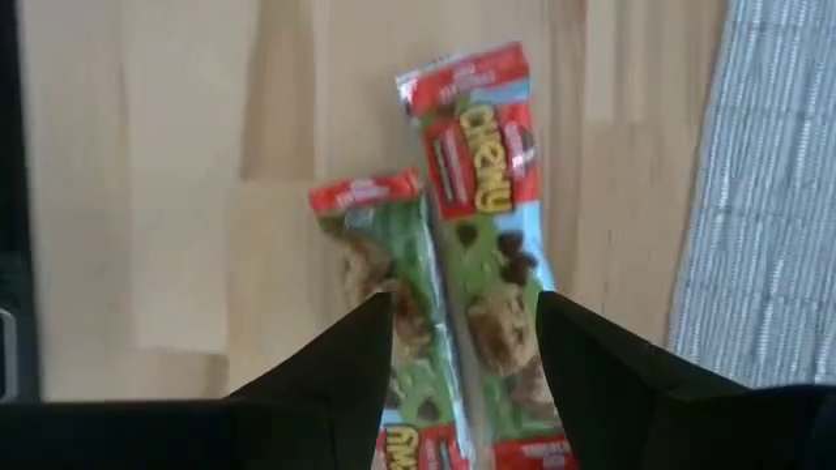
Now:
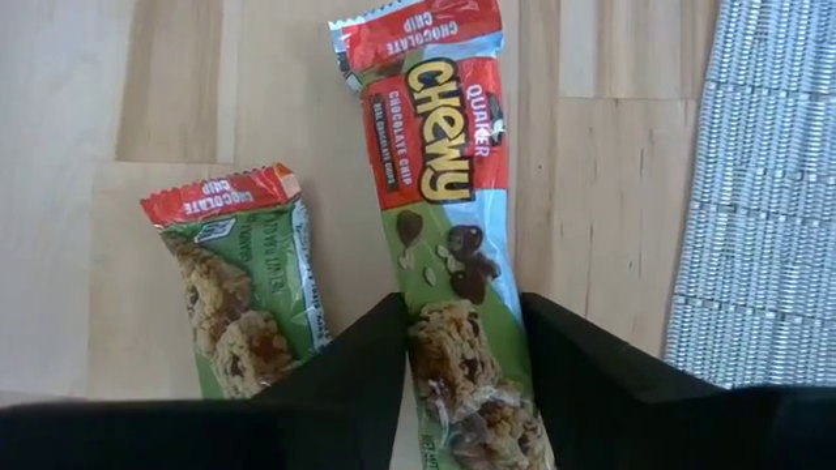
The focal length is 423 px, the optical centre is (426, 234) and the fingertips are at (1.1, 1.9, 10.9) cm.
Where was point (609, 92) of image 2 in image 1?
[626, 118]
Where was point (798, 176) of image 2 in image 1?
[785, 183]
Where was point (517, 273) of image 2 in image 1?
[551, 262]
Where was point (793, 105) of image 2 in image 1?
[782, 125]
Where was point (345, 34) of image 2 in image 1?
[408, 86]
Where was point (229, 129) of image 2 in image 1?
[323, 153]
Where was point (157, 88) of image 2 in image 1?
[270, 125]
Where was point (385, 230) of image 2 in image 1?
[448, 235]
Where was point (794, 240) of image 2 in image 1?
[780, 235]
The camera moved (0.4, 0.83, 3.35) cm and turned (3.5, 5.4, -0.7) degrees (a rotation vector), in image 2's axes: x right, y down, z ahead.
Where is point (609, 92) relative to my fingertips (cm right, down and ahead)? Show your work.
In image 1: (626, 118)
Lens distortion: small
Without the rotation = (626, 118) rotated by (-3.5, -5.4, 0.7) degrees = (578, 151)
Disparity in y = 151 - 92 = 59 px
Pixels from centre = 151 - 234 = -83 px
Depth = (focal length · move down - pixels from centre · move ahead) / disparity = (423 · 0.83 - (-83) · 3.35) / 59 = (351.09 - (-278.05)) / 59 = 629.14 / 59 = 10.7 cm
Right of the camera = (x - centre x) · depth / focal length = (609 - 426) · 10.7 / 423 = 4.6 cm
Down from the camera = (y - centre y) · depth / focal length = (92 - 234) · 10.7 / 423 = -3.6 cm
From the fingertips = (right, down, depth) - fingertips = (4.6, -3.6, 10.7) - (1.1, 1.9, 10.9) = (3.5, -5.5, -0.2) cm
Between the fingers? no
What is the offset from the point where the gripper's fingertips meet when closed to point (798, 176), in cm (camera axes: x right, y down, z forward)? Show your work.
In image 1: (785, 183)
Lens distortion: small
Without the rotation = (785, 183) rotated by (-3.5, -5.4, 0.7) degrees = (720, 216)
Disparity in x = 720 - 798 = -78 px
Pixels from centre = 720 - 426 = 294 px
Depth = (focal length · move right - pixels from centre · move ahead) / disparity = (423 · 0.4 - 294 · 3.35) / (-78) = (169.2 - 984.9) / (-78) = -815.7 / (-78) = 10.5 cm
Right of the camera ≈ 9.4 cm
Down from the camera ≈ -1.5 cm
From the fingertips = (right, down, depth) - fingertips = (9.4, -1.5, 10.5) - (1.1, 1.9, 10.9) = (8.3, -3.4, -0.4) cm
Between the fingers? no
